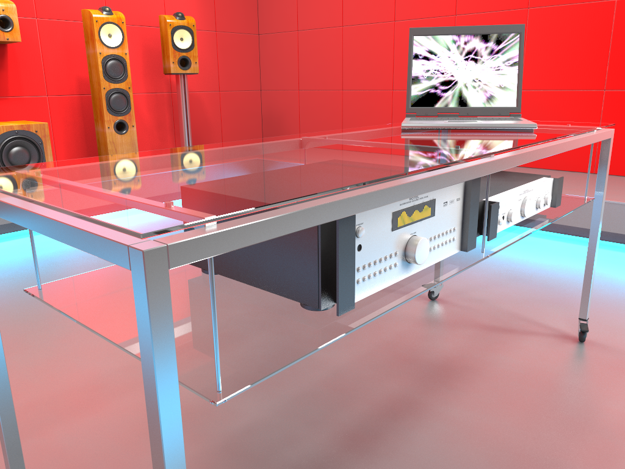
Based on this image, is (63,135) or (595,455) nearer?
(595,455)

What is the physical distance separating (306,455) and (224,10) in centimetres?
431

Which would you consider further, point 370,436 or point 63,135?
point 63,135

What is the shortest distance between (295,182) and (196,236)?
22 cm

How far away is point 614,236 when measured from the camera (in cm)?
280

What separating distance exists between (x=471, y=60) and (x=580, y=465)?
3.70ft

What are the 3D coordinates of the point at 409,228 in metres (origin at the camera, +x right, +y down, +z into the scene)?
(0.16, -0.01, 0.90)

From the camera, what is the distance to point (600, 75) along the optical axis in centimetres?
322

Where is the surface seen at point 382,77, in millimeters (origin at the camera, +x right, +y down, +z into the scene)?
(550, -1222, 4226)

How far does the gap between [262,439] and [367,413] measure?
0.92 ft

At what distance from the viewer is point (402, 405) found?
142 cm

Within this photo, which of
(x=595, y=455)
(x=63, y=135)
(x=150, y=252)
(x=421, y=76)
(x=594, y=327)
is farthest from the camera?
(x=63, y=135)

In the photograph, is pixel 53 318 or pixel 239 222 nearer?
pixel 239 222

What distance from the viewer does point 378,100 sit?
4301 mm

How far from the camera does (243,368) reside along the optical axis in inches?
26.1

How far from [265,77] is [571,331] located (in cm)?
395

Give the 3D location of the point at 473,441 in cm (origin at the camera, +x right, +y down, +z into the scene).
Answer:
(38, 49, 127)

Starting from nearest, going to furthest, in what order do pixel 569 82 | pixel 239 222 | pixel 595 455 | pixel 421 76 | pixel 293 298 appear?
pixel 239 222
pixel 293 298
pixel 595 455
pixel 421 76
pixel 569 82

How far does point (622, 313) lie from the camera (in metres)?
1.95

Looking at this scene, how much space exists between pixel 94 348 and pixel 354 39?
338cm

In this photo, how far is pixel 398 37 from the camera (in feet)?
13.3

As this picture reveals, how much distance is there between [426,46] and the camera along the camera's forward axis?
1.66m

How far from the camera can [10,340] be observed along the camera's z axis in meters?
1.81
